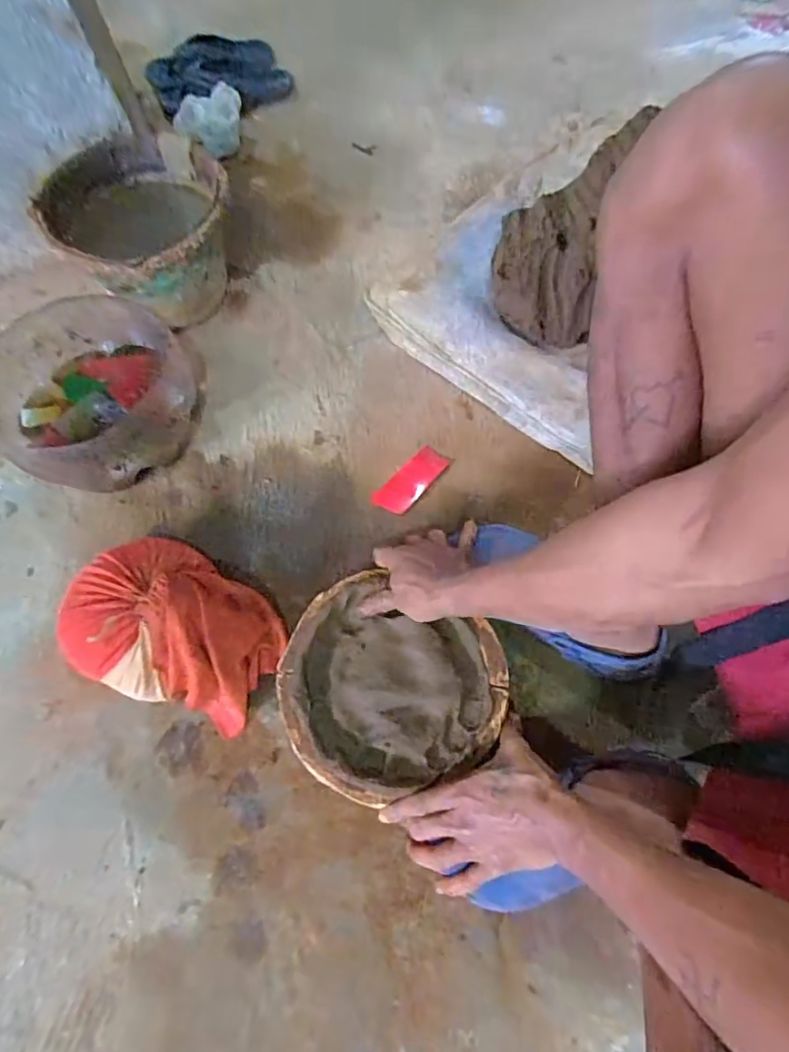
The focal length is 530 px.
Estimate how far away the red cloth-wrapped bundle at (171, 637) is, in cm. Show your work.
Endpoints: (72, 579), (274, 672)
True size: about 24.0 cm
Apparent size = sqrt((274 - 72)^2 + (672 - 579)^2) = 222 px
Distance = focal length * true size / apparent size = 530 * 24.0 / 222 = 57.3 cm
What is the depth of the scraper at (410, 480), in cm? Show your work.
Endpoints: (383, 509), (439, 453)
True size: about 10.3 cm
Apparent size = sqrt((439 - 383)^2 + (509 - 453)^2) = 79 px
Distance = focal length * true size / apparent size = 530 * 10.3 / 79 = 69.1 cm
